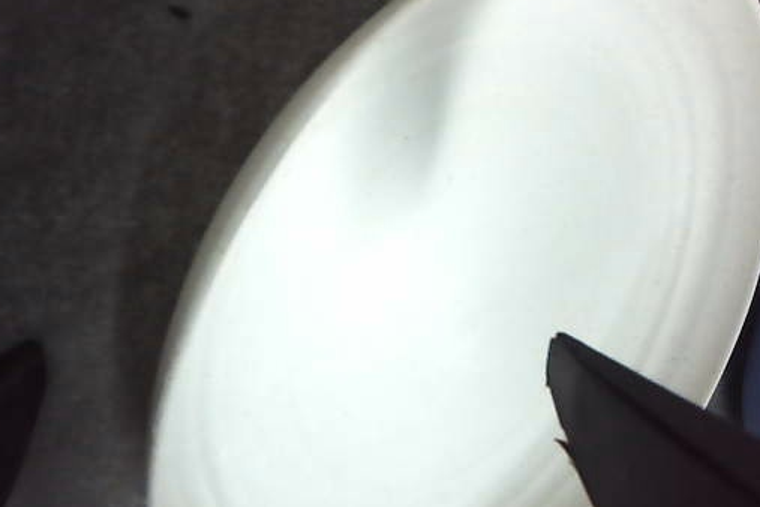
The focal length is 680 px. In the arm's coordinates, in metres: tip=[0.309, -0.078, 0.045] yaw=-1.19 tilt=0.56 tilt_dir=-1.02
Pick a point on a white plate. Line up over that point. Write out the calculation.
White plate: at (522, 161)
Going straight down, the gripper lands at: (256, 318)
Offset right in the image: about 0.080 m
Offset up in the image: about 0.022 m
Image right, in the arm's axes = (cos(yaw), sin(yaw)) = (cos(-1.19), sin(-1.19)) = (0.372, -0.928)
Image up, in the arm's axes = (-sin(yaw), cos(yaw)) = (0.928, 0.372)
Move = offset right * image right + offset up * image up = 0.080 * (0.372, -0.928) + 0.022 * (0.928, 0.372) = (0.050, -0.066) m
Goal = tip + move = (0.309, -0.078) + (0.050, -0.066) = (0.359, -0.144) m
Distance to move = sqrt(0.050^2 + (-0.066)^2) = 0.083 m
Lined up to begin with (within 0.02 m)? 0.083 >= 0.02, so no
